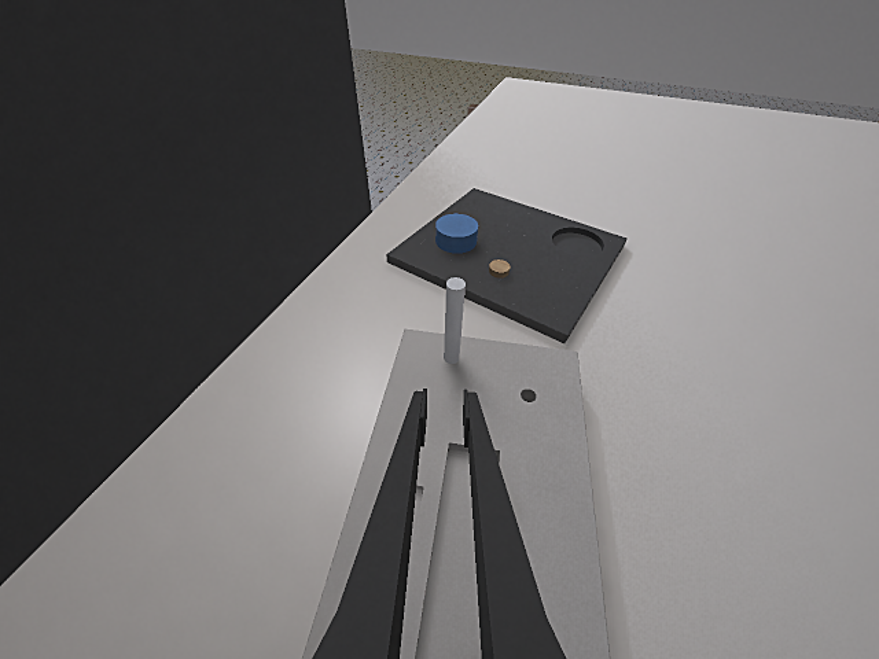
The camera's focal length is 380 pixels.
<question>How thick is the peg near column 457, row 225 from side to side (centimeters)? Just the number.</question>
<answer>3.8</answer>
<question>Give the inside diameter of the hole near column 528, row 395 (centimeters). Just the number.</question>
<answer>0.9</answer>
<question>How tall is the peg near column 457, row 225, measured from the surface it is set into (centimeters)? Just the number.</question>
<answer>1.7</answer>
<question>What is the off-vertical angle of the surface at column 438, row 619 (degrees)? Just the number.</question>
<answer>90</answer>
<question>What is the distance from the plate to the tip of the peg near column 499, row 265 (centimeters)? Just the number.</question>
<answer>0.6</answer>
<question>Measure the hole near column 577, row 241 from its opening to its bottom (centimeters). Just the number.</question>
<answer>0.6</answer>
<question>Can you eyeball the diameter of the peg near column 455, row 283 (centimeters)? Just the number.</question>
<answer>1.0</answer>
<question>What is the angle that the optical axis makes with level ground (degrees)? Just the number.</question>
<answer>47</answer>
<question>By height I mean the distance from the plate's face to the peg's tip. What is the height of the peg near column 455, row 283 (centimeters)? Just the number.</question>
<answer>6.1</answer>
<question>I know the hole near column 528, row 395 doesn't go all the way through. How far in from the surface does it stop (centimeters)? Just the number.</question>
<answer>1.2</answer>
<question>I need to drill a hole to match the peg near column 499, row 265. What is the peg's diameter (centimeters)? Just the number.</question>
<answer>1.7</answer>
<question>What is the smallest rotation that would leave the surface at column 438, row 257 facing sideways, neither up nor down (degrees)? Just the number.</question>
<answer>89</answer>
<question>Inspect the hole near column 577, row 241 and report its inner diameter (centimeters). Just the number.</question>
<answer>4.7</answer>
